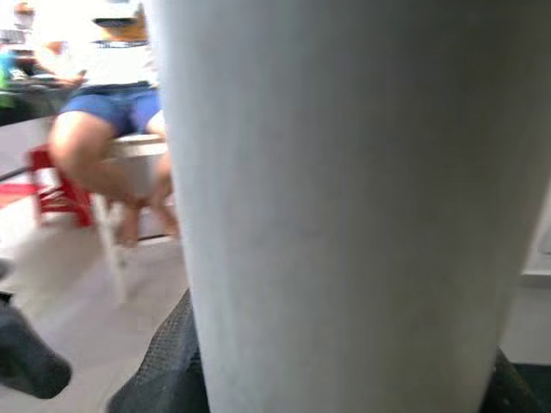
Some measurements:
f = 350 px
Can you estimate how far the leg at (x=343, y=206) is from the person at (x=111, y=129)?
100.5 cm

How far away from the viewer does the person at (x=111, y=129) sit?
92.5 cm

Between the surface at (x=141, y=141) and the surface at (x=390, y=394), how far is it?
97.6 cm

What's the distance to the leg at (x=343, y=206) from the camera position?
4.8 cm

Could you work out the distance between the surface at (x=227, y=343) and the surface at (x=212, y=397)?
1.2 cm

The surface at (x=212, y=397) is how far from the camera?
6.4 cm

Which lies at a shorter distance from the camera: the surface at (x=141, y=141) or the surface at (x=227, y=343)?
the surface at (x=227, y=343)

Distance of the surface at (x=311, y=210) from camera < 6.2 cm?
yes

